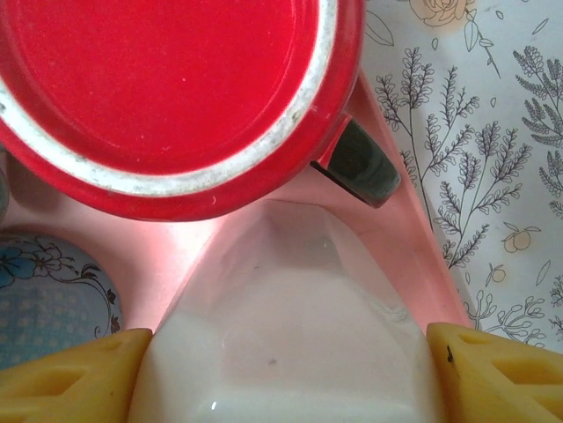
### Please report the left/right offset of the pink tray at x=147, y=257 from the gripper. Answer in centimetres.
left 6 centimetres

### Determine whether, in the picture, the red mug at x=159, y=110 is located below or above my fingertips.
above

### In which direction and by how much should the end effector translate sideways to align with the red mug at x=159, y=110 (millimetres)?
left 25 millimetres

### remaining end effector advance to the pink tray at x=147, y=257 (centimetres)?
about 6 centimetres

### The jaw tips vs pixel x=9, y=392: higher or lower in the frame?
higher

